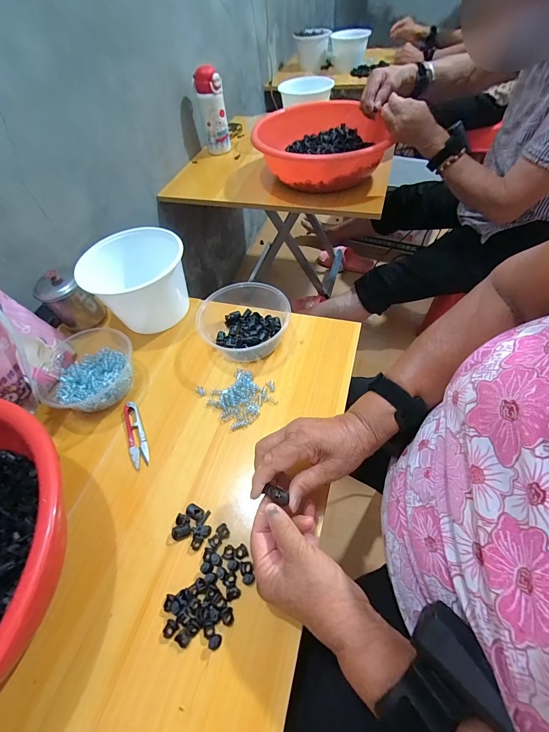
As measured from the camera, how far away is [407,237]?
1333 millimetres

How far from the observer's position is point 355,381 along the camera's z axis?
55.6 centimetres

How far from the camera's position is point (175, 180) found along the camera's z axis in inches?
35.64

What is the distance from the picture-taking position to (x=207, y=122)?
2.966ft

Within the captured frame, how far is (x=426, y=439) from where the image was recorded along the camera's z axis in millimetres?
310

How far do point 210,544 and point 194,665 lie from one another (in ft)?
0.327

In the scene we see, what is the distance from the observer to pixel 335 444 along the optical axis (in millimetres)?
319

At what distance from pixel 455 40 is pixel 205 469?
1.820m

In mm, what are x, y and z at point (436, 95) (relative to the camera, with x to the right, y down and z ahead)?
(423, -707, 828)

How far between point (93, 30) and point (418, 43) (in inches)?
57.44

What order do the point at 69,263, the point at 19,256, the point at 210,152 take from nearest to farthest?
the point at 19,256 → the point at 69,263 → the point at 210,152

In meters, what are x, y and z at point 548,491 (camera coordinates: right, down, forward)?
(0.153, 0.070, 0.177)

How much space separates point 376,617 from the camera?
0.848 feet

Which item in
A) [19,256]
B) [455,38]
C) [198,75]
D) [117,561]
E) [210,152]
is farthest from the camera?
[455,38]

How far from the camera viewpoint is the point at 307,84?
932 mm

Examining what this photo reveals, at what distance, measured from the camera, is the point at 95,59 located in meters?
0.608

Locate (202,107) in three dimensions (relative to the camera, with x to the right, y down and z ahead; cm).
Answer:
(-20.1, -72.2, 88.8)

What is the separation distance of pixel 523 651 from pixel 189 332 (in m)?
0.518

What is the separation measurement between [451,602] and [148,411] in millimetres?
406

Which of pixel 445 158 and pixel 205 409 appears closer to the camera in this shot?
pixel 205 409

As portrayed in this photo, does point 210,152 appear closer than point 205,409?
No

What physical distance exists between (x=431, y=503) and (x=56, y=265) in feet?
2.377
